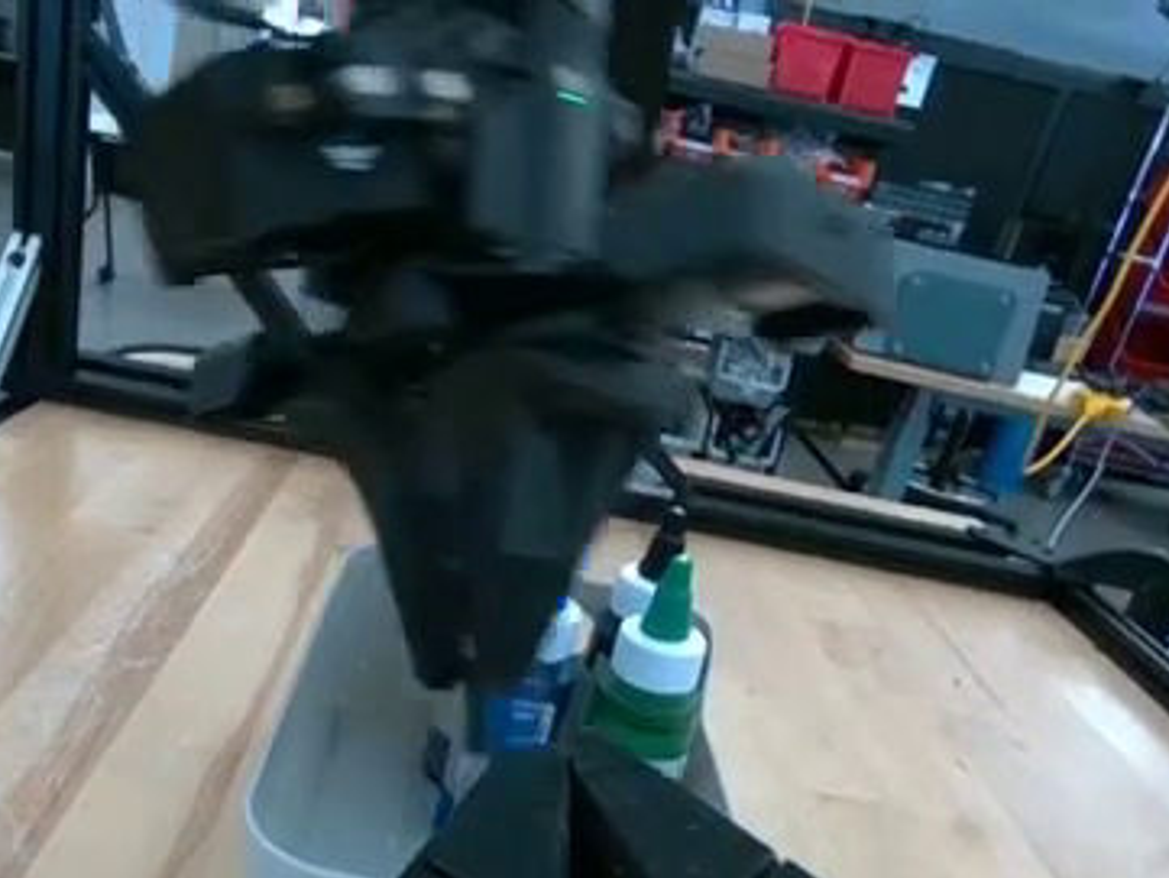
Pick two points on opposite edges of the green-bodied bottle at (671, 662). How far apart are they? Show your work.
Real size ≈ 2.8 cm
Edges: (617, 645), (704, 673)
Size in the image = √((704 - 617)² + (673 - 645)²) = 91 px
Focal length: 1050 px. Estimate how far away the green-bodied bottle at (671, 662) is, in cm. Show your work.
Depth = focal length × real size / size in the image = 1050 × 2.8 / 91 = 32.3 cm
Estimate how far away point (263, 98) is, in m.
0.18
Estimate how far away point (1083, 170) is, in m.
3.69
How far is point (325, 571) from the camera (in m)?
0.56
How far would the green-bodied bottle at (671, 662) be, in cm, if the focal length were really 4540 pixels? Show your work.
Depth = focal length × real size / size in the image = 4540 × 2.8 / 91 = 139.7 cm
